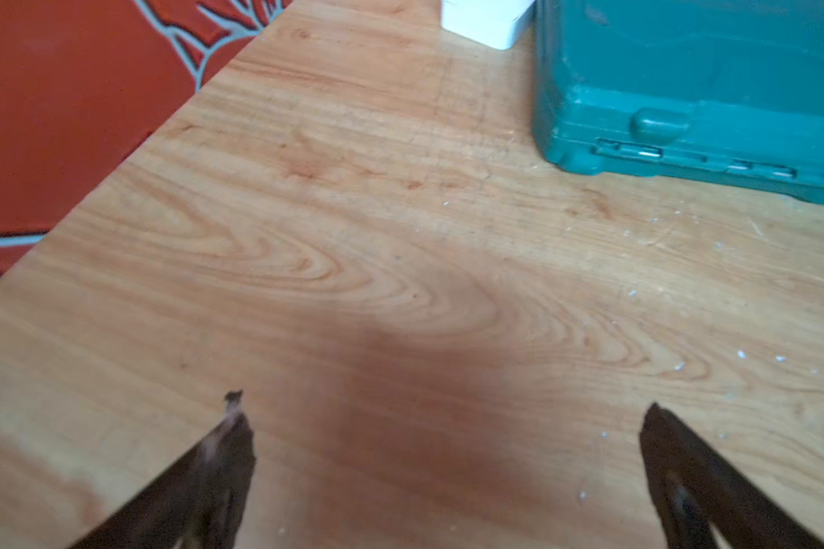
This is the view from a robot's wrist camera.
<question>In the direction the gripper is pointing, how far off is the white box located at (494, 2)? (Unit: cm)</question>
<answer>Roughly 29.4 cm ahead of the tips.</answer>
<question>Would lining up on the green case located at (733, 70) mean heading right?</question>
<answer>yes</answer>
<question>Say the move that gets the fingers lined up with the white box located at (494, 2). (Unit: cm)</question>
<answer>You'd go 5.0 cm to the right and 9.9 cm up.</answer>
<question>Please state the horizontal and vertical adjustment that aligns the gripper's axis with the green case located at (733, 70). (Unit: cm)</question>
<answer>The sideways and vertical offset from the gripper's axis to the green case located at (733, 70) is 16.8 cm to the right and 6.3 cm up.</answer>
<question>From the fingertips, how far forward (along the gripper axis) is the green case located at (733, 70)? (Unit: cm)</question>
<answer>About 16.1 cm along the axis.</answer>
